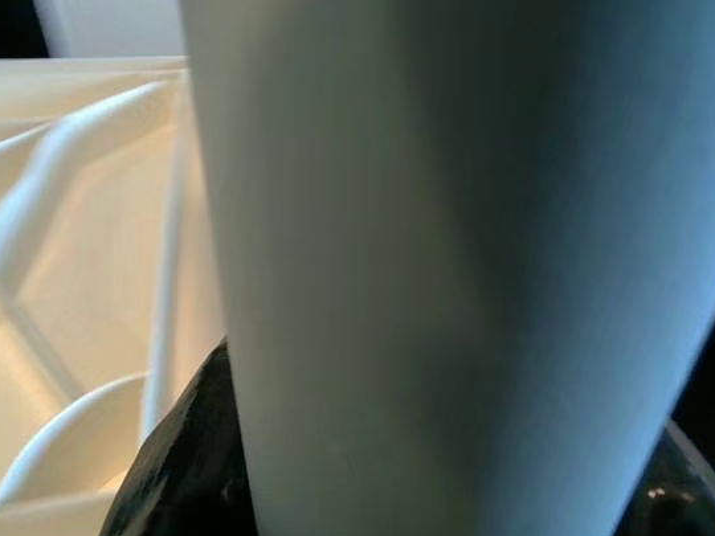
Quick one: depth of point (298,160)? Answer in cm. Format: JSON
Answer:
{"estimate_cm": 4.6}
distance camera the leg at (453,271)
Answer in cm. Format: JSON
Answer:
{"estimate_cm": 4.7}
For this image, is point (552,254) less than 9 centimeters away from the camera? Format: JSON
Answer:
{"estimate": true}
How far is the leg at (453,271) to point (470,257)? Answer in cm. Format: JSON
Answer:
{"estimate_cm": 0.2}
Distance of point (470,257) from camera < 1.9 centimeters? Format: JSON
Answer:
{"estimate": false}
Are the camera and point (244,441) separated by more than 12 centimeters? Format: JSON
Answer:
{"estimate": false}
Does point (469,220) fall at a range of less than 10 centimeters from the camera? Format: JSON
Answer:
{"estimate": true}
